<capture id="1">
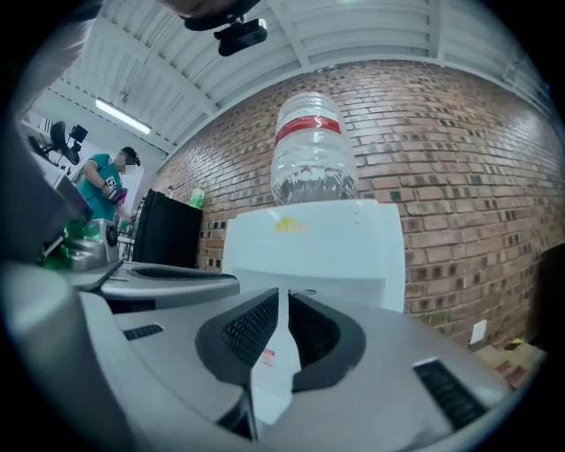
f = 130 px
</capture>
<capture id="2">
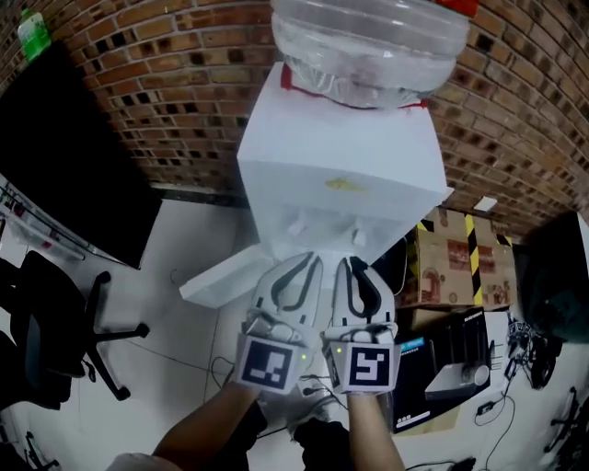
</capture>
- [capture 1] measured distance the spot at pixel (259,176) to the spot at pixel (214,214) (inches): 16.1
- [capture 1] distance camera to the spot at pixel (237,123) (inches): 41.8
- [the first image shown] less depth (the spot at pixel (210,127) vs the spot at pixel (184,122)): spot at pixel (210,127)
